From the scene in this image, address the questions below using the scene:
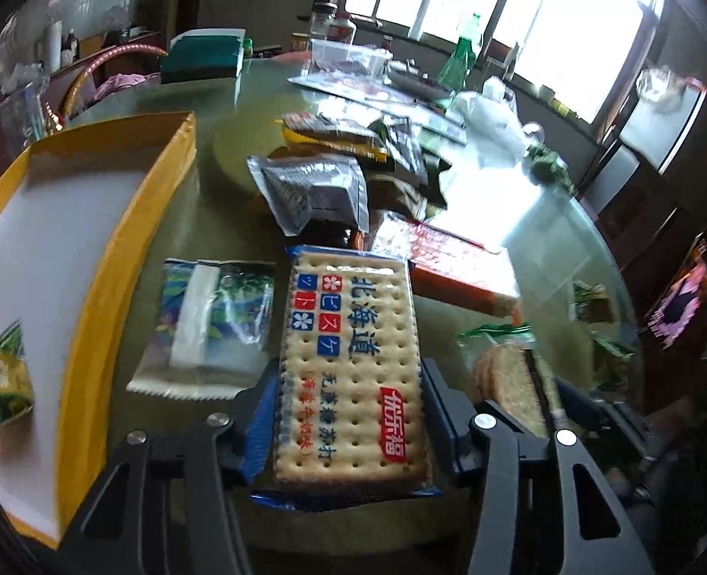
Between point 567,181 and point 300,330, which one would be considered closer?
point 300,330

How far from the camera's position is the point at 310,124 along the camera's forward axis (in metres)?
0.190

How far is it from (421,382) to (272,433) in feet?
0.185

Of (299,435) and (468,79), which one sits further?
(468,79)

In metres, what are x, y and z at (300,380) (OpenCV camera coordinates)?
(-0.019, 0.032, 0.097)

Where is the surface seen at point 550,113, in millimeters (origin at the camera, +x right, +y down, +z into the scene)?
(1046, -928, 1075)

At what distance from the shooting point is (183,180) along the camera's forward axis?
0.229 metres

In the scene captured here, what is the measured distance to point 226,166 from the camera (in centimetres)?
23.1

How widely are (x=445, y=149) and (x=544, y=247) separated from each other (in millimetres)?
191

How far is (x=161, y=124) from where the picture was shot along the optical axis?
7.13 inches

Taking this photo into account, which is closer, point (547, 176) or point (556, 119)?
point (547, 176)

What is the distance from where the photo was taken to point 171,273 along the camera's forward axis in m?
0.136

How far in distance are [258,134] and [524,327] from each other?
1.003ft

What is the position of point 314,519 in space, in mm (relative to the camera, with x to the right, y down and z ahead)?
(-20, 121, 115)

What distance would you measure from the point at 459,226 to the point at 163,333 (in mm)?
267

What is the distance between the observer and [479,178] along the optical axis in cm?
34.9

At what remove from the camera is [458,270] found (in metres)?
0.171

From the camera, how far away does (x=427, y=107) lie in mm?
458

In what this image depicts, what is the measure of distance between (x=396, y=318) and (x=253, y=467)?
7.8 centimetres

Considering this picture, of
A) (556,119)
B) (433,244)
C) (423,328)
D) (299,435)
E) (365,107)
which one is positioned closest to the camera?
(299,435)

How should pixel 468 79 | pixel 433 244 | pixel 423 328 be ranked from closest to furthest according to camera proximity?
pixel 433 244 < pixel 423 328 < pixel 468 79

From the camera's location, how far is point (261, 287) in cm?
15.1

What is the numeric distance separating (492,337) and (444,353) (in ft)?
0.147
